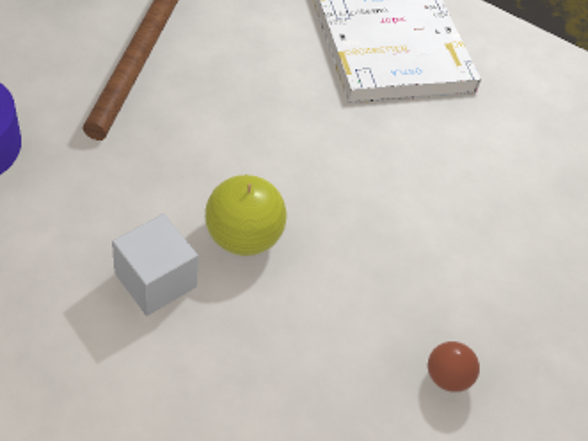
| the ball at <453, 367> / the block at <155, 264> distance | 24.7 centimetres |
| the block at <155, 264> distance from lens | 67.0 centimetres |
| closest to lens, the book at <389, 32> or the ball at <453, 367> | The ball |
